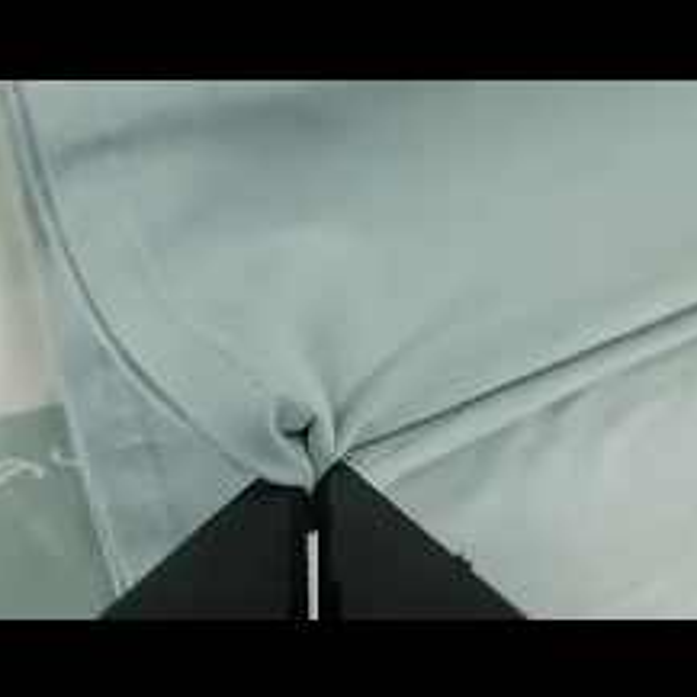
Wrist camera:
What distance separates the surface at (101,448) from the camera, in inches? It's 9.0 in away.
What's the camera depth reading for the surface at (91,525), in inches? I'd say 9.2 in.
the depth at the surface at (88,515), in inches? 9.2 in, roughly.
Tell me the distance from the viewpoint to the surface at (97,107). In inches, please. It's roughly 8.0 in from the lens.
Report the point-to-point distance between the surface at (24,348) and the surface at (91,525). In inches, please. About 2.3 in, straight-line.
